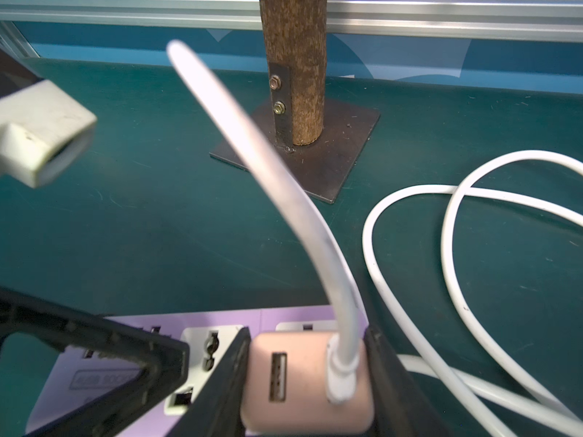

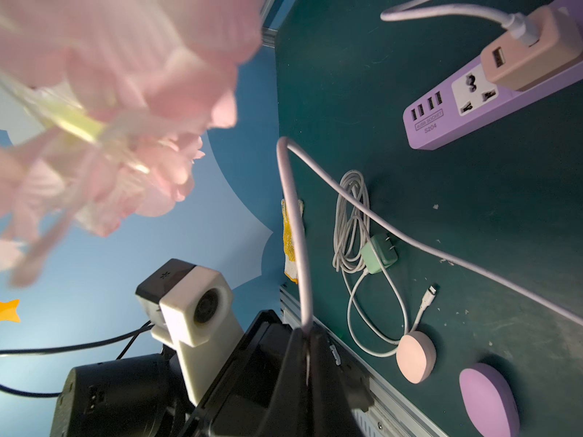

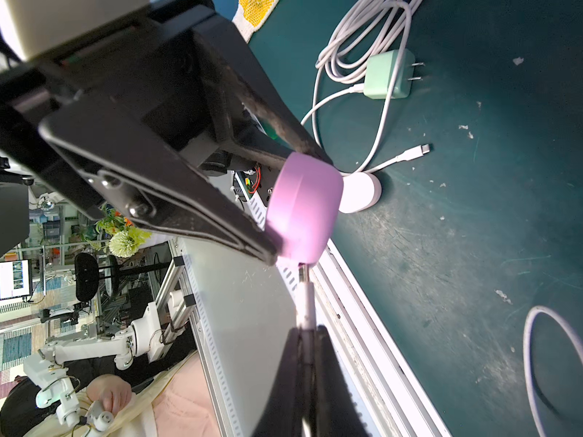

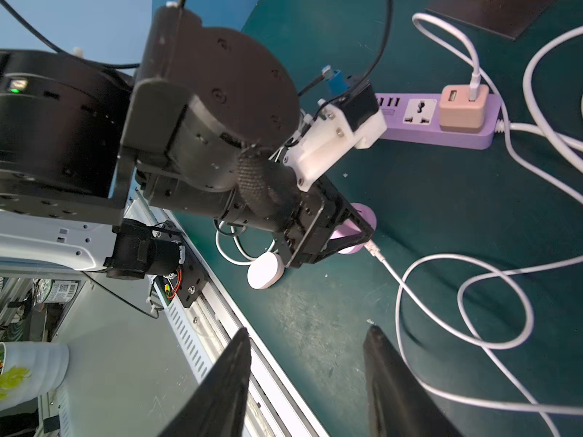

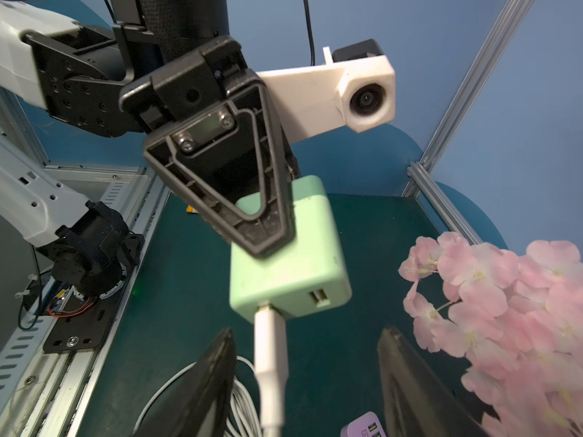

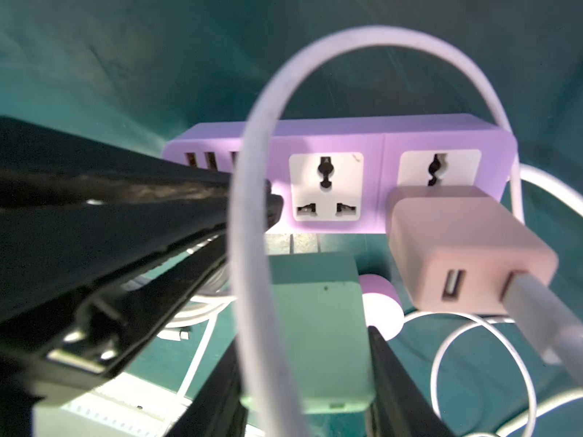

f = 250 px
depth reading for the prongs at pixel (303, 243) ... 17.3 cm
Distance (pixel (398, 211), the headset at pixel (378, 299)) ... 8.8 cm
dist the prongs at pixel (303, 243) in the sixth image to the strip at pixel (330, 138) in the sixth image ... 8.8 cm
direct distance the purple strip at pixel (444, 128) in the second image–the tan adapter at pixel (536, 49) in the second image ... 9.5 cm
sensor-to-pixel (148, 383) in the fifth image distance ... 36.9 cm
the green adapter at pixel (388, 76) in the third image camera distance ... 24.8 cm
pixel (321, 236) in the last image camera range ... 16.9 cm
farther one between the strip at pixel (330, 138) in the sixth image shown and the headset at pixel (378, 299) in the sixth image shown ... The headset
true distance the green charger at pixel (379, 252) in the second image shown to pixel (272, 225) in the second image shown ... 47.2 cm
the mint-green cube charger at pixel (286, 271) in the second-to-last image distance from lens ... 8.5 cm
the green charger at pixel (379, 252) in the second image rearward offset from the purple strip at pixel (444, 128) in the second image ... 11.1 cm
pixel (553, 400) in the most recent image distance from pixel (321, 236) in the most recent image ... 27.1 cm
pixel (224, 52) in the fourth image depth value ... 9.8 cm
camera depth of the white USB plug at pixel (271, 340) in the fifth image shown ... 8.2 cm
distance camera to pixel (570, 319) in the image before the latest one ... 14.7 cm
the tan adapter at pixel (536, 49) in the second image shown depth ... 14.5 cm
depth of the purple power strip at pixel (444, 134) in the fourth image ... 28.6 cm
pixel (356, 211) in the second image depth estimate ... 41.0 cm
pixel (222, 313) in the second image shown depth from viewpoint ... 15.7 cm
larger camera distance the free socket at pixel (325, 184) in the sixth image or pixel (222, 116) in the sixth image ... Pixel (222, 116) in the sixth image
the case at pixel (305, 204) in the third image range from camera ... 8.7 cm
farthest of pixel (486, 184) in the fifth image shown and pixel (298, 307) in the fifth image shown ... Pixel (486, 184) in the fifth image shown
